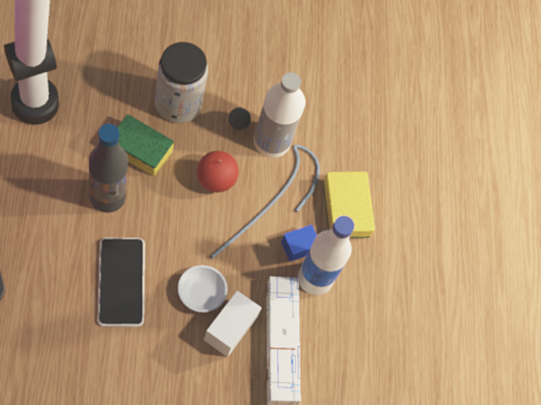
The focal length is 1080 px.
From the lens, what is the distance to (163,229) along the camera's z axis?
1786mm

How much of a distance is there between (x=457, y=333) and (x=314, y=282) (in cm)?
26.1

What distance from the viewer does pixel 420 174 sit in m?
1.90

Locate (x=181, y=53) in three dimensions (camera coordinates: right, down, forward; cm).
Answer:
(-14.5, -24.2, 175.7)

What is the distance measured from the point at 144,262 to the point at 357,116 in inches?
18.57

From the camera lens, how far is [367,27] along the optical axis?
200.4cm

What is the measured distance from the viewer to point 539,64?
2.03 meters

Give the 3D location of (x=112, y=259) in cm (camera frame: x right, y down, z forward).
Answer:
(-25.5, 9.2, 174.3)

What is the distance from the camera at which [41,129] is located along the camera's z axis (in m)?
1.83

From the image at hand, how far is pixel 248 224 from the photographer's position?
180.5cm

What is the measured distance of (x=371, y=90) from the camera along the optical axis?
76.81 inches

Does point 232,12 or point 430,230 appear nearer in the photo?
point 430,230

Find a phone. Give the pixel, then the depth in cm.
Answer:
(121, 282), 173.0 cm

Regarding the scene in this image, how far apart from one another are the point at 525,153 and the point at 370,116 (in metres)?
0.29

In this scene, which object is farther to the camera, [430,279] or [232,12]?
[232,12]

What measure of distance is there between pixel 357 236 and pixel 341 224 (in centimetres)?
24.7

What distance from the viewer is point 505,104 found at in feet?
6.50

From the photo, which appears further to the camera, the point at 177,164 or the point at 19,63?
the point at 177,164
